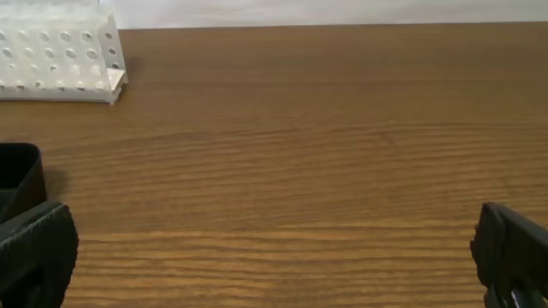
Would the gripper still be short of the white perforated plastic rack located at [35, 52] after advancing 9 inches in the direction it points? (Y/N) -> Y
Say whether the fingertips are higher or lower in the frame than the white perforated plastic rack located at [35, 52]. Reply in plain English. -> In the frame, the fingertips appear lower than the white perforated plastic rack located at [35, 52].
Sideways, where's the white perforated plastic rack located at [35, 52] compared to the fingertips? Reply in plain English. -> Should be 10.5 inches left.
